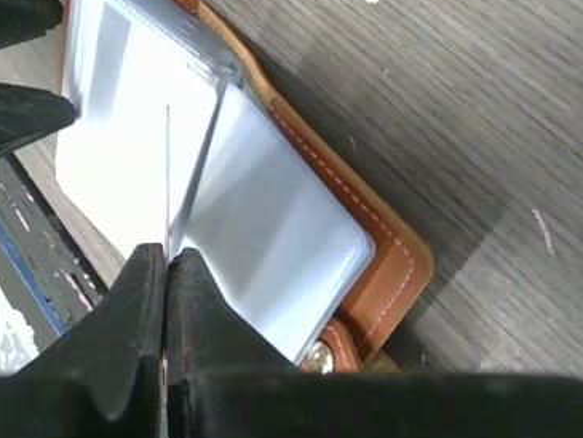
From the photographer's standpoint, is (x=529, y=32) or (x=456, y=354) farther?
(x=456, y=354)

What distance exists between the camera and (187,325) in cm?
9.6

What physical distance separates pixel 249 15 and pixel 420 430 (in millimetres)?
164

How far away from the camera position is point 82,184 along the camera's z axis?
236 millimetres

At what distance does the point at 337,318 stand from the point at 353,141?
0.045m

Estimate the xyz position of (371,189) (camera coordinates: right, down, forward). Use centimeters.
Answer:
(1.9, -0.7, 17.5)

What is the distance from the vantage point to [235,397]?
35mm

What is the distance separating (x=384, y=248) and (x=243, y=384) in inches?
5.28

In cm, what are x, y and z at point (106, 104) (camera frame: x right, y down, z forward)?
(-5.8, -3.6, 21.1)

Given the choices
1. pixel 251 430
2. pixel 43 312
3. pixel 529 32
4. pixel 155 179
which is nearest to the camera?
pixel 251 430

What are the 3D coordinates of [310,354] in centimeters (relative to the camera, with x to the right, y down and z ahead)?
(0.4, 3.5, 18.4)

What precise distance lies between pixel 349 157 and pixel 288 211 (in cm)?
2.0

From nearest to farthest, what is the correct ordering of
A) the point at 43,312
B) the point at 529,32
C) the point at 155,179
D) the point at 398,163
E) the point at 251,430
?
the point at 251,430 < the point at 529,32 < the point at 398,163 < the point at 155,179 < the point at 43,312

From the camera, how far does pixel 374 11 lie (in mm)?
157

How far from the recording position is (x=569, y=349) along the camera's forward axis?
6.07 inches

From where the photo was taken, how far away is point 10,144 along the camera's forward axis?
0.733 feet

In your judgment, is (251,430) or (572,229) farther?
(572,229)

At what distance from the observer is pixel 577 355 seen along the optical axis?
0.154m

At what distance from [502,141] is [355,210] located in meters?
0.038

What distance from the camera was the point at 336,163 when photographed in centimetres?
17.4

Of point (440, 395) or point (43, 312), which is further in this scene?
point (43, 312)

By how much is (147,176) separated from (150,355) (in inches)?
5.14

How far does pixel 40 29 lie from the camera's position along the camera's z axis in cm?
23.8
